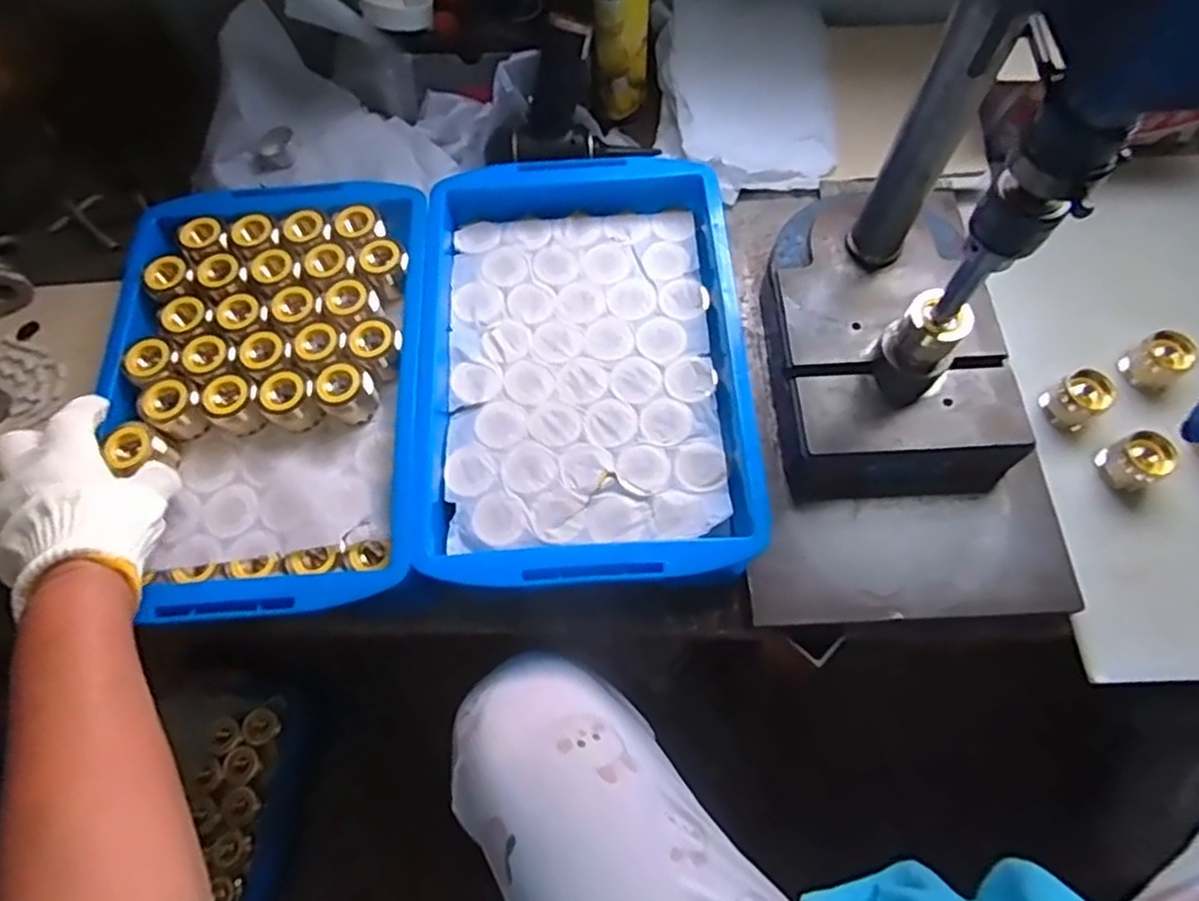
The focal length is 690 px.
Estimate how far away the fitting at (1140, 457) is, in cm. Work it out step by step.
Edges: (1103, 480), (1173, 443)
Real span ≈ 6.3 cm
Span in pixels = sqrt((1173 - 1103)^2 + (480 - 443)^2) = 79 px
Depth = focal length * real span / span in pixels = 690 * 6.3 / 79 = 55.0 cm
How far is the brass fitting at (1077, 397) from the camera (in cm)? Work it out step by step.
Edges: (1048, 421), (1107, 376)
Real span ≈ 6.2 cm
Span in pixels = sqrt((1107 - 1048)^2 + (421 - 376)^2) = 74 px
Depth = focal length * real span / span in pixels = 690 * 6.2 / 74 = 57.8 cm
